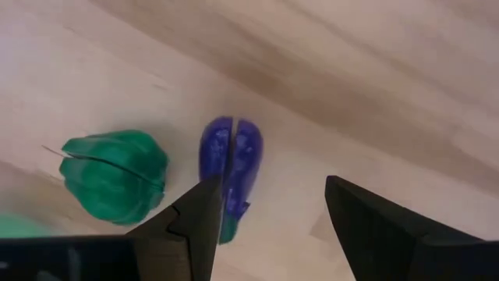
Going by the photo, to move the dark green toy vegetable to where the purple toy eggplant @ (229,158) is, would you go right or left? Answer in JSON. -> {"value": "right"}
is the dark green toy vegetable less than 4 centimeters across
Answer in JSON. -> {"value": false}
